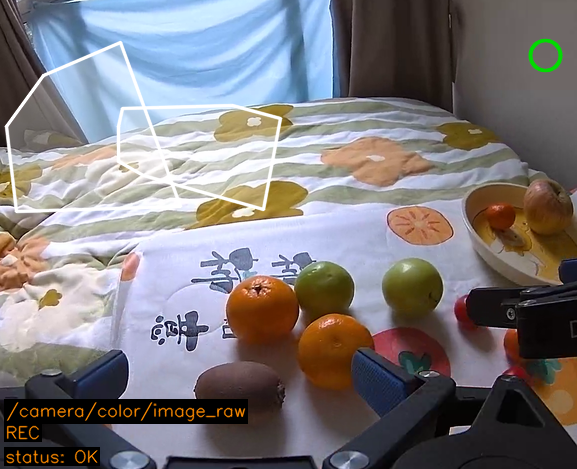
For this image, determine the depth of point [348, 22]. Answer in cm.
137.3 centimetres

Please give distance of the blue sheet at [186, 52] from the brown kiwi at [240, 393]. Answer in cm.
153.5 centimetres

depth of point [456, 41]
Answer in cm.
131.4 centimetres

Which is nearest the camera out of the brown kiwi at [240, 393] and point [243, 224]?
the brown kiwi at [240, 393]

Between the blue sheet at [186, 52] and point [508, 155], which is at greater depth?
the blue sheet at [186, 52]

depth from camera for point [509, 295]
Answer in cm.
14.7 centimetres

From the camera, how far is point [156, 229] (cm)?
79.0 centimetres

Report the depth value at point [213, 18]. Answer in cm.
136.3 centimetres

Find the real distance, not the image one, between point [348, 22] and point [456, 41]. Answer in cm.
46.5 centimetres

